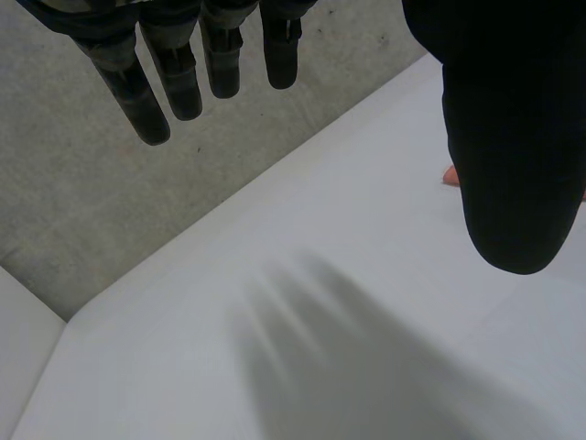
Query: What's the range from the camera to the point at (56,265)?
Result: About 59.4 cm
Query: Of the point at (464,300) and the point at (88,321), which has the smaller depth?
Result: The point at (464,300)
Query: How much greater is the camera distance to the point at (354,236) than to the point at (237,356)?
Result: About 4.4 cm
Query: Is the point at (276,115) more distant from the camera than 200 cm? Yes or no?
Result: No
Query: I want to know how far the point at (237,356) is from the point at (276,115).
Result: About 50.6 cm
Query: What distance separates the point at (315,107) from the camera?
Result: About 68.9 cm
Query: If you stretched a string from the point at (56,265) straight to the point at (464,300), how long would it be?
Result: About 63.5 cm
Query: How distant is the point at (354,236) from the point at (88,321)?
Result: About 44.7 cm
